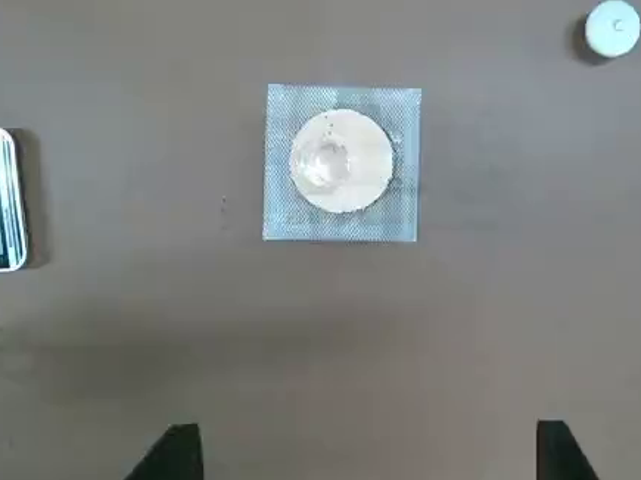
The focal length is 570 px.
the little white cap at (x=612, y=31) physical width - 5.1 centimetres
